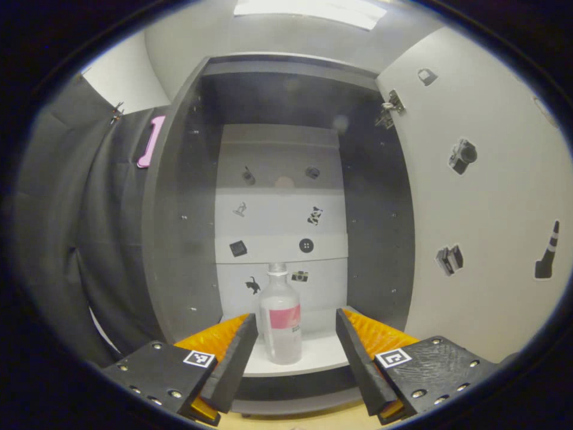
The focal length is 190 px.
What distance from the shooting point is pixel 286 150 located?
1.847ft

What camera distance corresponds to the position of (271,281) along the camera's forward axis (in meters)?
0.260

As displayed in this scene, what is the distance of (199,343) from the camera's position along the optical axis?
3.36 inches

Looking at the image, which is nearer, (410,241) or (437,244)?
(437,244)

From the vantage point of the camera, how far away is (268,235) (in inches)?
20.24

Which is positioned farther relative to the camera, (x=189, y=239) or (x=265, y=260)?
(x=265, y=260)

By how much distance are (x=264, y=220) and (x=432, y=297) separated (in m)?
0.442

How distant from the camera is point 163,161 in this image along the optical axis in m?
0.192

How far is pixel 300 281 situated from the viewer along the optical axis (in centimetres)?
50.4

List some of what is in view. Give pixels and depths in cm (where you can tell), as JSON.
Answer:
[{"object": "hinge", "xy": [387, 107], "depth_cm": 27.7}, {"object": "cabinet", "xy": [184, 239], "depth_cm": 26.9}, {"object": "clear bottle", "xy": [280, 316]}, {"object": "white bottom shelf", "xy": [321, 352], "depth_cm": 26.1}]

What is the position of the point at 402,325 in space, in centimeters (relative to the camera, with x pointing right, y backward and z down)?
(20.9, -24.6, 23.0)

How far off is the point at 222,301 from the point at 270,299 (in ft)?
1.021

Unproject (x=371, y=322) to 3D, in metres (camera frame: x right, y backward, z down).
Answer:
(0.061, -0.108, 0.088)

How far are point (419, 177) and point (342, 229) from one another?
0.328m

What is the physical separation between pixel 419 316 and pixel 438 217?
7.11 inches

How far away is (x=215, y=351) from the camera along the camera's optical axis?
8.2 centimetres

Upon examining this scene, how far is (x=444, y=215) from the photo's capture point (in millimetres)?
190
